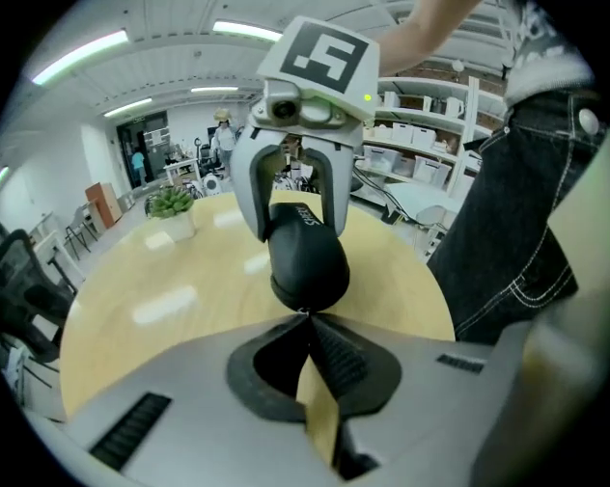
Camera-wise, the spot at pixel [256, 244] or the spot at pixel [204, 305], which is closer? Use a full sentence.
From the camera's viewpoint, the closer of the spot at pixel [256, 244] and the spot at pixel [204, 305] is the spot at pixel [204, 305].
which is deeper the spot at pixel [367, 198] or the spot at pixel [271, 312]
Use a full sentence.
Of the spot at pixel [367, 198] and the spot at pixel [271, 312], the more distant from the viewpoint is the spot at pixel [367, 198].
Quick one: depth of the spot at pixel [346, 238]? Use a full sentence.
The camera is separated from the spot at pixel [346, 238] by 21.9 cm.
